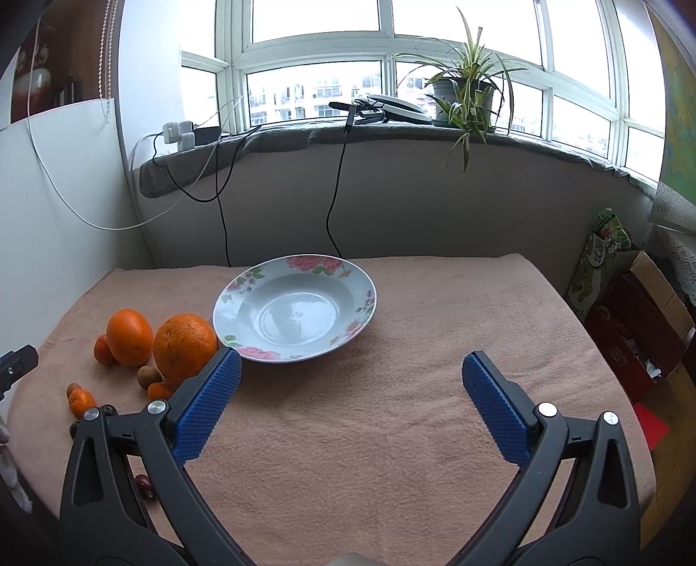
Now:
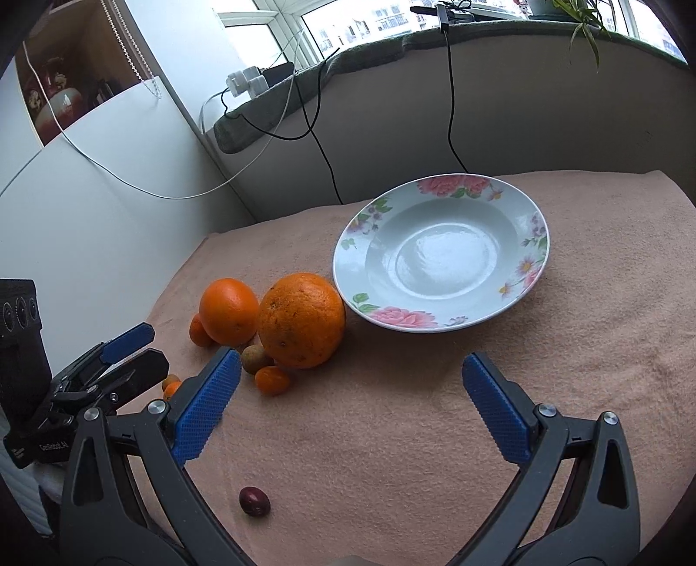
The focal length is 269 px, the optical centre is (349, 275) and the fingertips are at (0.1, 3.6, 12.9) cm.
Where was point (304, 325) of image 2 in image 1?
[189, 350]
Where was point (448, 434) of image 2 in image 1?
[289, 437]
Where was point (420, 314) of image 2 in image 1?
[271, 352]
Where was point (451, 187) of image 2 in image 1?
[313, 265]
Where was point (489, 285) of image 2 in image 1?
[325, 338]
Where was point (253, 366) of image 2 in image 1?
[147, 381]
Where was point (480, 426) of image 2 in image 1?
[313, 433]
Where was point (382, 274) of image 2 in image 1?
[248, 324]
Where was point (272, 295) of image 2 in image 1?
[168, 326]
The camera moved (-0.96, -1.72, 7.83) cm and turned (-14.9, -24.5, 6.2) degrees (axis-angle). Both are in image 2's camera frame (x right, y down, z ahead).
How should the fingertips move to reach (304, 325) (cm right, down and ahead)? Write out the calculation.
In image 1: (189, 350)
Lens distortion: too large to triangulate
Depth by eye ≈ 17.5 cm
Right of the camera ≈ -3.0 cm
Down from the camera ≈ 3.4 cm
Offset = (right, down, depth) - fingertips = (-3.0, 3.4, 17.5) - (0.1, 3.6, 12.9) = (-3.1, -0.2, 4.6) cm
Between the fingers? no
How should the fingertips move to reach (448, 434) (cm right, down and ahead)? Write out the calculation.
In image 1: (289, 437)
Lens distortion: large, but it mostly cancels out here
Without the rotation = (289, 437) rotated by (14.9, 24.5, -6.2) degrees = (419, 352)
Parallax in y = 352 - 434 = -82 px
Pixels from centre = 352 - 275 = 77 px
Depth = (focal length * move down - pixels from centre * move ahead) / parallax = (269 * (-1.72) - 77 * 7.83) / (-82) = (-462.68 - 602.91) / (-82) = -1065.59 / (-82) = 13.0 cm
Right of the camera ≈ 5.8 cm
Down from the camera ≈ 9.4 cm
Offset = (right, down, depth) - fingertips = (5.8, 9.4, 13.0) - (0.1, 3.6, 12.9) = (5.7, 5.8, 0.1) cm
Between the fingers? no
